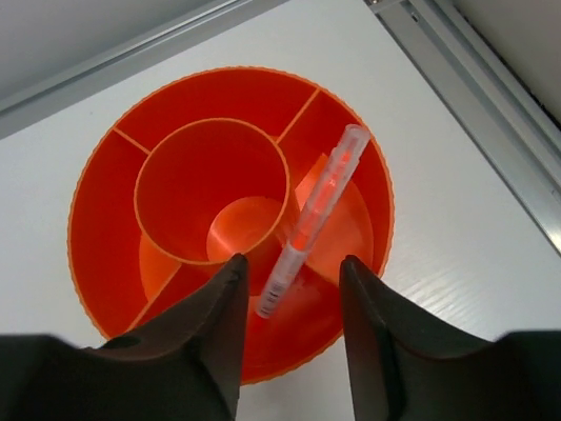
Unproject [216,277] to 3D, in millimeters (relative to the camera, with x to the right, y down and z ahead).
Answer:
(-19, 19, 122)

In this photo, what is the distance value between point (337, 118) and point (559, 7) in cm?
20.8

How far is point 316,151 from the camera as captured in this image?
210 mm

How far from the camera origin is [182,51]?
0.342 meters

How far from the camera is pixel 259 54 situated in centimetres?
32.3

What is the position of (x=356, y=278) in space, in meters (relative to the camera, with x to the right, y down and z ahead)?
(0.022, 0.019, 0.117)

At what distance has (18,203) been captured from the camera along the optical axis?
1.011ft

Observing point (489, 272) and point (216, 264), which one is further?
point (489, 272)

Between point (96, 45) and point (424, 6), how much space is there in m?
0.285

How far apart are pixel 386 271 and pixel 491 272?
0.210 ft

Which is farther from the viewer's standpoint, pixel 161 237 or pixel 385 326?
pixel 161 237

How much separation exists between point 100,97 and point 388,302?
306mm

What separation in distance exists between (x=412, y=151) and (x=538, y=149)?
9.2cm

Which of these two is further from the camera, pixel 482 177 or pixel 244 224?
pixel 482 177

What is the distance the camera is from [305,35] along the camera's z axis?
323 millimetres

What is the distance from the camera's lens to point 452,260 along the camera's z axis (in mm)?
256

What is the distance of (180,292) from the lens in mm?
179

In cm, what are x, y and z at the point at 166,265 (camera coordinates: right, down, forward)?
(-6.5, 3.1, 24.0)

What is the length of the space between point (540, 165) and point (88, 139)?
331mm

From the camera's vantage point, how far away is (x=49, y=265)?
290mm

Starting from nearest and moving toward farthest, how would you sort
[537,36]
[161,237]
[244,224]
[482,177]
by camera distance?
1. [161,237]
2. [244,224]
3. [482,177]
4. [537,36]

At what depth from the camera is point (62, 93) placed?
0.352 meters

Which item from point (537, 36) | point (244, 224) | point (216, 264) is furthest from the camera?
point (537, 36)
